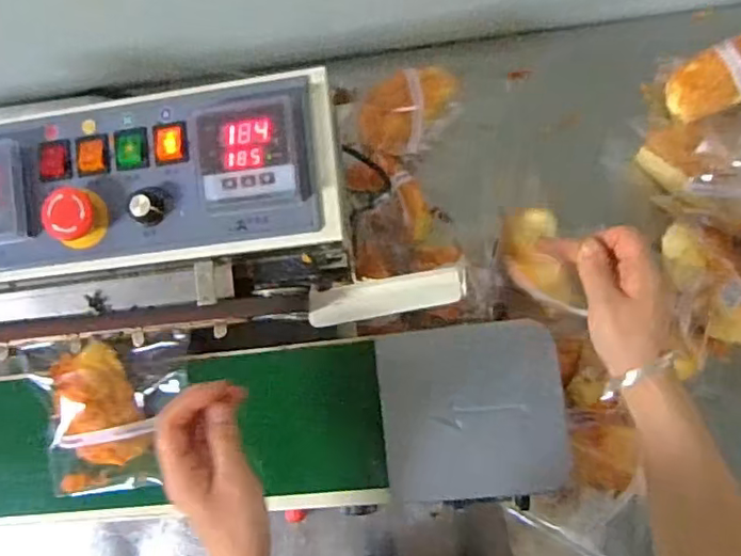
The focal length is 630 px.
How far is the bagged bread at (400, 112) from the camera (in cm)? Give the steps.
Opposite edges: (440, 67), (369, 152)
True span: about 11.8 cm
Span in pixels = sqrt((440 - 369)^2 + (152 - 67)^2) = 111 px
Depth = focal length * true span / span in pixels = 630 * 11.8 / 111 = 67.0 cm
